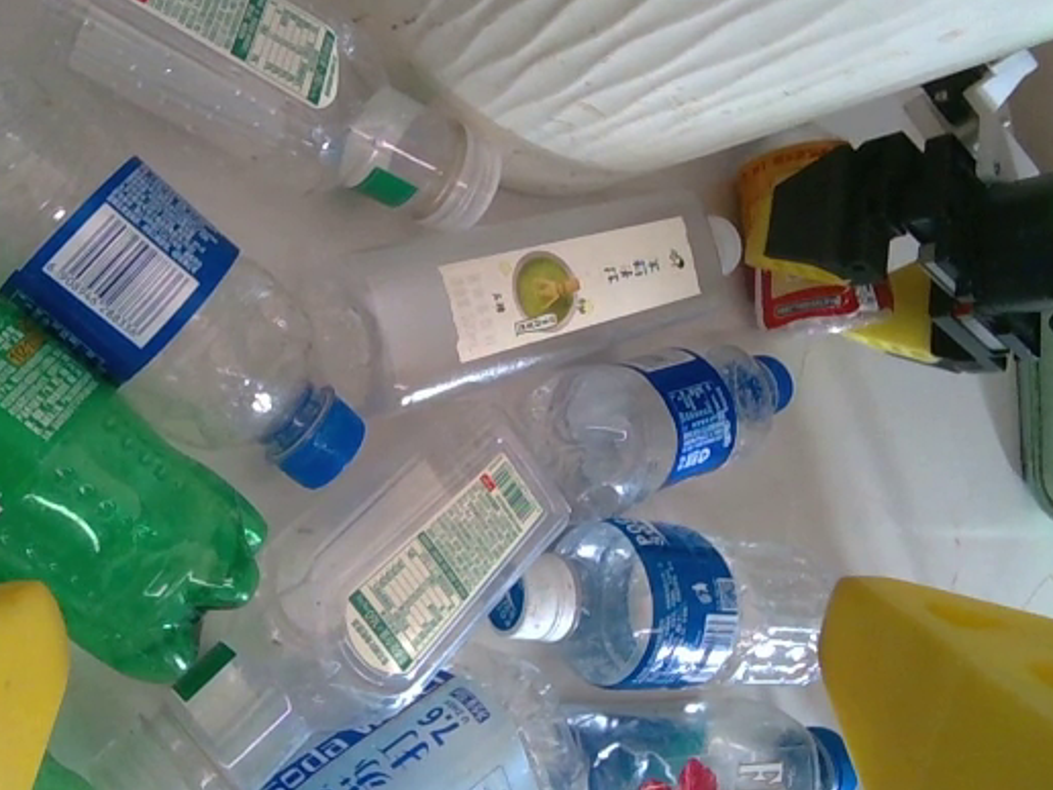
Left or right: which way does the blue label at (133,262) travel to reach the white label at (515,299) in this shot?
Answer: Right
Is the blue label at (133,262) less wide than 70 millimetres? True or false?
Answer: True
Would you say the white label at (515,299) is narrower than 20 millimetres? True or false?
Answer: False
